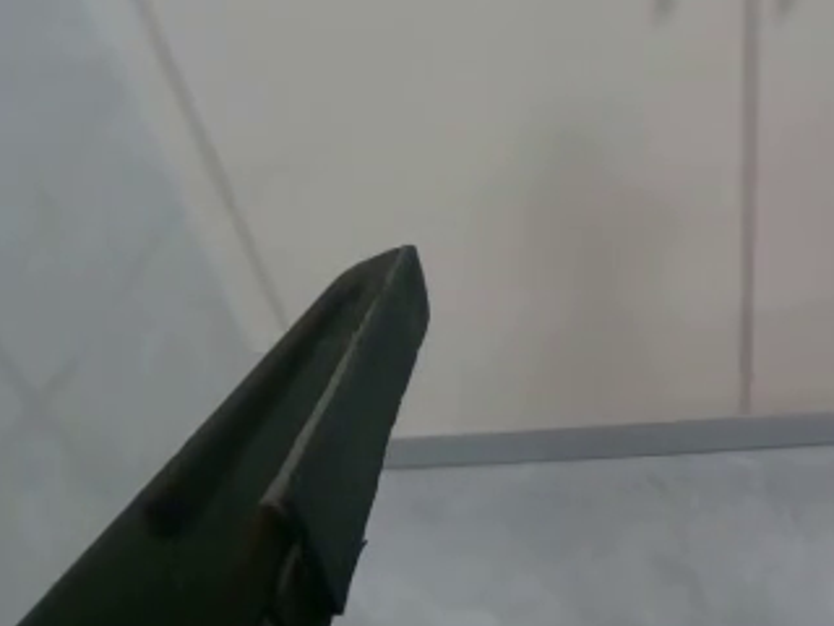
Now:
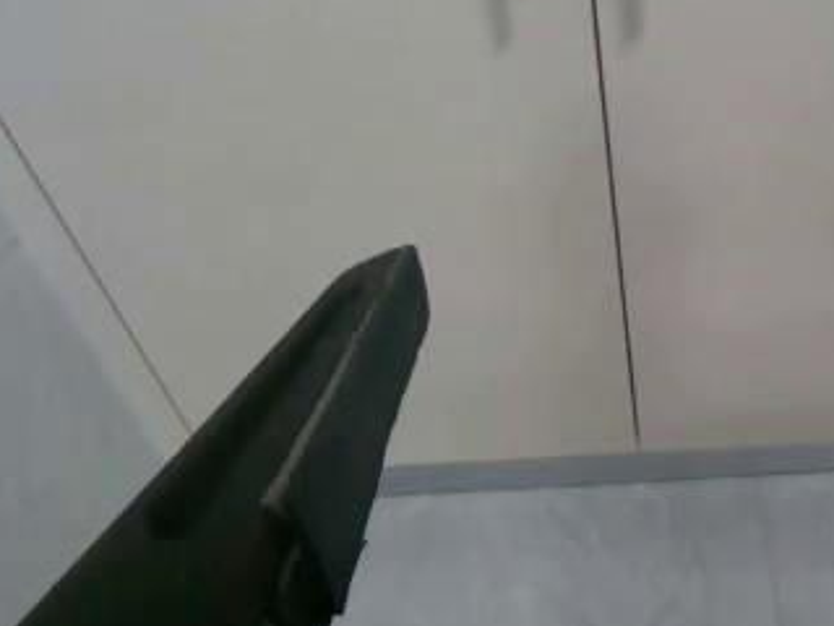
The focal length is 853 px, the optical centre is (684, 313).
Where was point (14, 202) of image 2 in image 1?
[177, 171]
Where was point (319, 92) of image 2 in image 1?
[483, 62]
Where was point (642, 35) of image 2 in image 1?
[796, 6]
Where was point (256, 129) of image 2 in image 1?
[419, 98]
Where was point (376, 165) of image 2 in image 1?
[529, 134]
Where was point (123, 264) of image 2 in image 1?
[273, 234]
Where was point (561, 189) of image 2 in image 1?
[702, 157]
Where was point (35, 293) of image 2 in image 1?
[186, 262]
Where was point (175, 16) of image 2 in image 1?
out of view
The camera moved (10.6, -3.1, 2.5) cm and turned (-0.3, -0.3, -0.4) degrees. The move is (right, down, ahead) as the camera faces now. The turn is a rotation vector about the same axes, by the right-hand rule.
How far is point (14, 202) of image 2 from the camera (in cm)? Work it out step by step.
Match in image 1: (177, 171)
Lens distortion: too large to triangulate
Estimated depth ≈ 59.6 cm
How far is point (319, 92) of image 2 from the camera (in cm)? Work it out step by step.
Match in image 1: (483, 62)
Lens distortion: small
Corrected for the turn = (483, 62) rotated by (0.3, 0.3, 0.4) degrees = (489, 56)
Shift in x = 489 - 319 = 170 px
Pixels from centre = 489 - 684 = -195 px
Depth = (focal length × move right - pixels from centre × move ahead) / shift = (853 × 10.6 - (-195) × 2.5) / 170 = (9041.8 - (-487.5)) / 170 = 9529.3 / 170 = 56.1 cm
